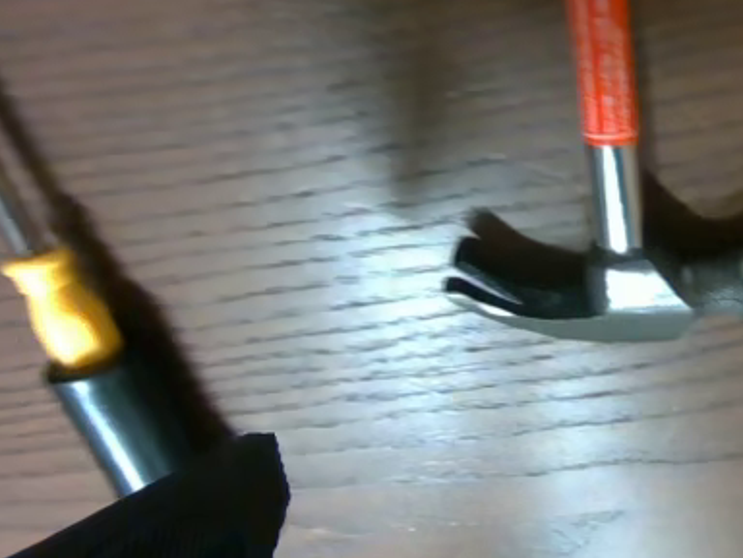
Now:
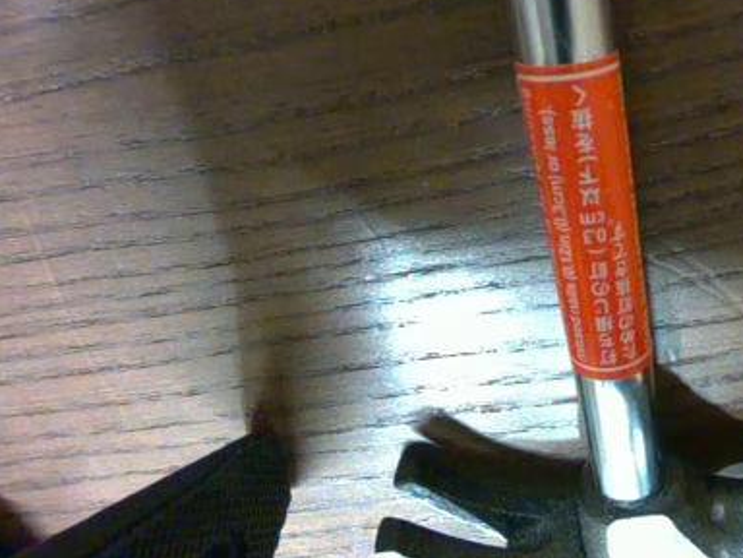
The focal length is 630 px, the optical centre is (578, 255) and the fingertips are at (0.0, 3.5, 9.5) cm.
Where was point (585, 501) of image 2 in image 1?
[591, 266]
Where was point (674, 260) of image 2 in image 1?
[653, 85]
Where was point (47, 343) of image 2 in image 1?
[203, 152]
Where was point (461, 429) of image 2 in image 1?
[501, 225]
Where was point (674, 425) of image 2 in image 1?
[655, 218]
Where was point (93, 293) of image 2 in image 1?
[245, 110]
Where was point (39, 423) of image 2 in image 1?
[185, 222]
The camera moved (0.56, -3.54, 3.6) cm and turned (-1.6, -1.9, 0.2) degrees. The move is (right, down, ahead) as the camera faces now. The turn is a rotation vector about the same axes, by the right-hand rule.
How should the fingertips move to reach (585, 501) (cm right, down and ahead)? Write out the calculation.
Match in image 1: (591, 266)
Lens distortion: small
Corrected for the turn = (591, 266) rotated by (1.6, 1.9, -0.2) degrees = (612, 248)
Disparity in y = 248 - 501 = -253 px
Pixels from centre = 248 - 255 = -7 px
Depth = (focal length * move down - pixels from centre * move ahead) / disparity = (630 * (-3.54) - (-7) * 3.6) / (-253) = (-2230.2 - (-25.2)) / (-253) = -2205 / (-253) = 8.7 cm
Right of the camera = (x - centre x) * depth / focal length = (585 - 578) * 8.7 / 630 = 0.1 cm
Down from the camera = (y - centre y) * depth / focal length = (501 - 255) * 8.7 / 630 = 3.4 cm
From the fingertips = (right, down, depth) - fingertips = (0.1, 3.4, 8.7) - (0.0, 3.5, 9.5) = (0.1, -0.1, -0.8) cm
Between the fingers? yes
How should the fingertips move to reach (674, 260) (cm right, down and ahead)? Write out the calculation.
Match in image 1: (653, 85)
Lens distortion: small
Corrected for the turn = (653, 85) rotated by (1.6, 1.9, -0.2) degrees = (674, 65)
Disparity in y = 65 - 260 = -195 px
Pixels from centre = 65 - 255 = -190 px
Depth = (focal length * move down - pixels from centre * move ahead) / disparity = (630 * (-3.54) - (-190) * 3.6) / (-195) = (-2230.2 - (-684)) / (-195) = -1546.2 / (-195) = 7.9 cm
Right of the camera = (x - centre x) * depth / focal length = (674 - 578) * 7.9 / 630 = 1.2 cm
Down from the camera = (y - centre y) * depth / focal length = (260 - 255) * 7.9 / 630 = 0.1 cm
From the fingertips = (right, down, depth) - fingertips = (1.2, 0.1, 7.9) - (0.0, 3.5, 9.5) = (1.2, -3.4, -1.6) cm
Between the fingers? no
